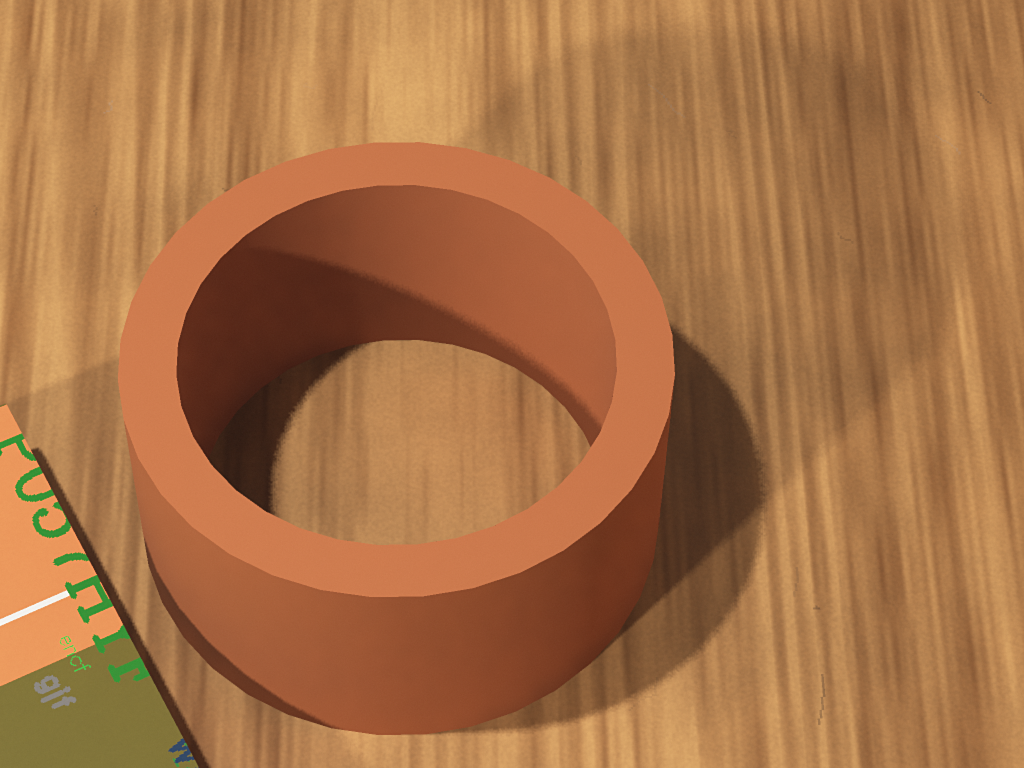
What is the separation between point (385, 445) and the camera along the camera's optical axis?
1.801 ft

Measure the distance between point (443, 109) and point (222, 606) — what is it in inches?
5.56

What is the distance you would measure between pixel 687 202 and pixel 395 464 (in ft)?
0.28

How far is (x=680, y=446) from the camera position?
550 millimetres

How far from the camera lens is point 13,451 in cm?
52.5

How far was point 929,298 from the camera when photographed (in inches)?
22.46

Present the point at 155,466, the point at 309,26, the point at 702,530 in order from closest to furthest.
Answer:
the point at 155,466 < the point at 702,530 < the point at 309,26

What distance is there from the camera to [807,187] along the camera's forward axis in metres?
0.59

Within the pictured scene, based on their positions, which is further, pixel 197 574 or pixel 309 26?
pixel 309 26

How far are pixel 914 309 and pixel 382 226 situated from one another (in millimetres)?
109

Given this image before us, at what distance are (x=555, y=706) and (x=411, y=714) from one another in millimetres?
27

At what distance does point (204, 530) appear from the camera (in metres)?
0.48

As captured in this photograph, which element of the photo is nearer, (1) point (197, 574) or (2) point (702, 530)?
(1) point (197, 574)

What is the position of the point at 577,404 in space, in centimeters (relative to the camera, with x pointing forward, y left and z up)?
(54.7, -1.2, -0.4)

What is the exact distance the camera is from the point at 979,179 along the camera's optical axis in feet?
1.93

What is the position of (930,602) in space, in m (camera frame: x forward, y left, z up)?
(0.531, -0.076, -0.040)

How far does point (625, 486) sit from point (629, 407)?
16 millimetres

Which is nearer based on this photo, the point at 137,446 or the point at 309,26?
the point at 137,446

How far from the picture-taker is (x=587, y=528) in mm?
483

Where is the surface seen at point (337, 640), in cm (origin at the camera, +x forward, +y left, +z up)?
(48.8, 2.9, -4.3)

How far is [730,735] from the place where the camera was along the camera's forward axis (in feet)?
1.69

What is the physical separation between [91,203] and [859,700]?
0.602 feet

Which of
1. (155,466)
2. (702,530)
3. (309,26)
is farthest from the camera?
(309,26)
